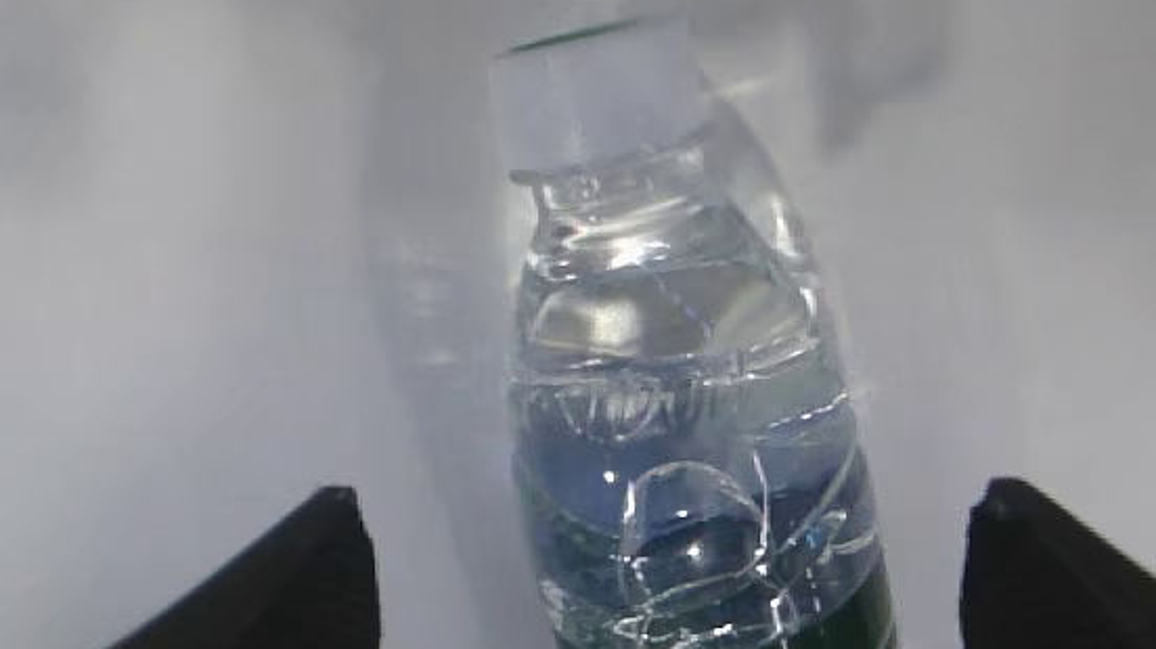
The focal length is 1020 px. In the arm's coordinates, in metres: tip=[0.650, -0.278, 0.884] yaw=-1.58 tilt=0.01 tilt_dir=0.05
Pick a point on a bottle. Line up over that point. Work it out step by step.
Bottle: pixel (692, 463)
Where the gripper would land: (660, 362)
Gap right in the picture: about 0.005 m
Gap up in the picture: about -0.015 m
Picture right, in the arm's axes = (cos(yaw), sin(yaw)) = (cos(-1.58), sin(-1.58)) = (-0.009, -1.000)
Picture up, in the arm's axes = (-sin(yaw), cos(yaw)) = (1.000, -0.009)
Move = gap right * picture right + gap up * picture up = 0.005 * (-0.009, -1.000) + (-0.015) * (1.000, -0.009) = (-0.015, -0.005) m
New position = tip + move = (0.650, -0.278) + (-0.015, -0.005) = (0.635, -0.283) m
Length of the move = sqrt((-0.015)^2 + (-0.005)^2) = 0.016 m
Lined up to begin with (within 0.02 m)? 0.016 < 0.02, so yes
